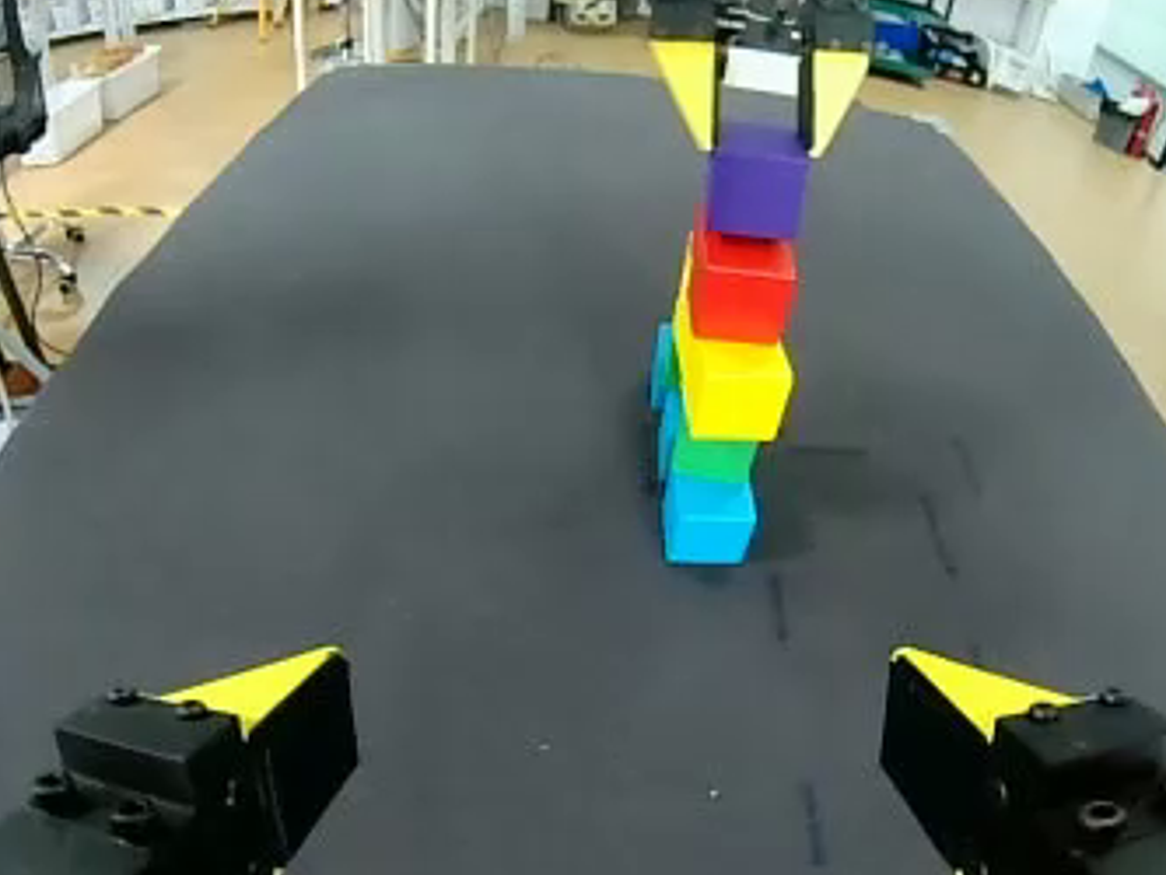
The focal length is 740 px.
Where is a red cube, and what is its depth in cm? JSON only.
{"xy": [744, 278], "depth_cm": 23.9}
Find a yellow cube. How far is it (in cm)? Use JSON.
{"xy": [737, 383], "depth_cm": 24.7}
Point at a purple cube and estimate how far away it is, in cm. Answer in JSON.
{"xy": [758, 166], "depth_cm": 22.2}
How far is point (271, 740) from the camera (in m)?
0.080
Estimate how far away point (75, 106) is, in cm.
204.6
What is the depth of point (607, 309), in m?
0.410
